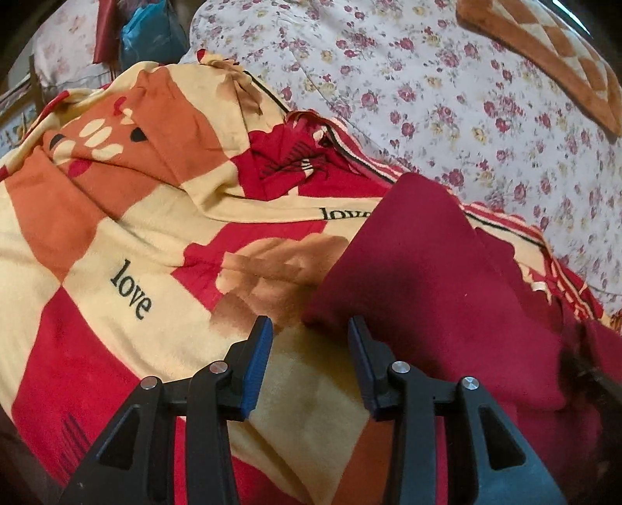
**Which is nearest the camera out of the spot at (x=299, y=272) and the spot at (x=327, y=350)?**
The spot at (x=327, y=350)

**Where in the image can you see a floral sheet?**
(x=446, y=96)

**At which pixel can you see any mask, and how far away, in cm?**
No mask in this image

